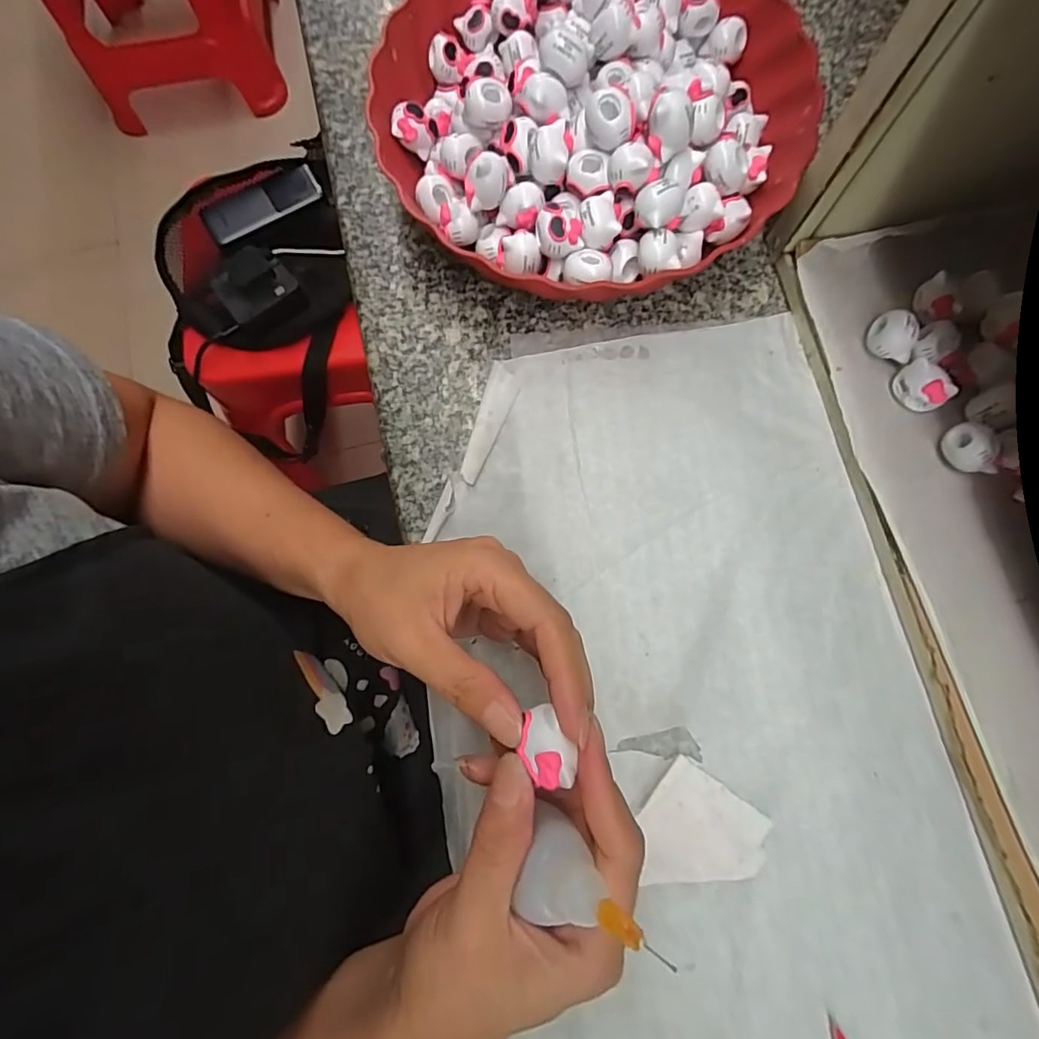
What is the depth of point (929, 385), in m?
0.261
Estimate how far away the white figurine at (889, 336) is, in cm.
27.5
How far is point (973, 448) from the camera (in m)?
0.253
